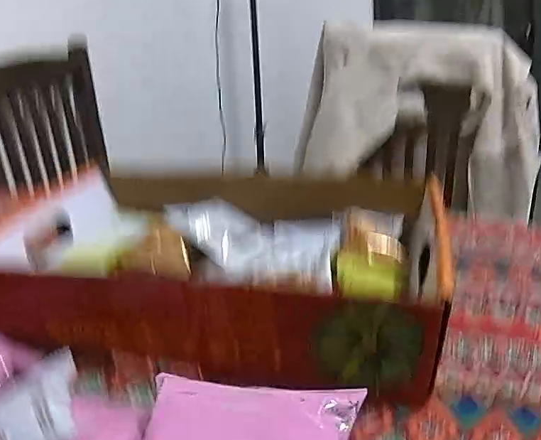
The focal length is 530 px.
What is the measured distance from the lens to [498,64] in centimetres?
105.2

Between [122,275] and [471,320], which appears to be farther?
[471,320]

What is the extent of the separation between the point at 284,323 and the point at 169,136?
4.423 ft

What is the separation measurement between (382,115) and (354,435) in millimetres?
998

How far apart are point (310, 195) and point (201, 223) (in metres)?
0.101

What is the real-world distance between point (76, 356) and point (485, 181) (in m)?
1.029

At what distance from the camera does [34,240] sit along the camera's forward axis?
0.407 metres

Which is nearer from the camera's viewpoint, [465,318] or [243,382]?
[243,382]

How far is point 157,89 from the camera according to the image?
4.794 ft

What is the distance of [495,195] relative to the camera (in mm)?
1122

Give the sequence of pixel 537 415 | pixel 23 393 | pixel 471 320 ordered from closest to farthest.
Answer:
1. pixel 23 393
2. pixel 537 415
3. pixel 471 320

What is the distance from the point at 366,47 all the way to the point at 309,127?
0.238 meters

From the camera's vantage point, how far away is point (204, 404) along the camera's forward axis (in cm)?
12.6

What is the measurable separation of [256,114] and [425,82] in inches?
30.66

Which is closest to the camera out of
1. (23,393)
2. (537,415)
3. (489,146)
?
(23,393)

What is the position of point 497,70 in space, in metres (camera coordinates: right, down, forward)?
(0.489, -0.349, 1.054)

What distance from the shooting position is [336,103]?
1.182 meters

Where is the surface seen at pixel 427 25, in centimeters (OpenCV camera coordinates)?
(57.2, -74.5, 181.2)

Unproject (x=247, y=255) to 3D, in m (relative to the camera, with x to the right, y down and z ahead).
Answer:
(-0.018, 0.028, 0.417)

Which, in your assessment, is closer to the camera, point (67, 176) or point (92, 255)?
point (92, 255)

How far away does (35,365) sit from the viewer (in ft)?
0.948

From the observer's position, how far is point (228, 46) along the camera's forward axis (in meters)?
1.713

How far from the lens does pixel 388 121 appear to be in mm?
1160
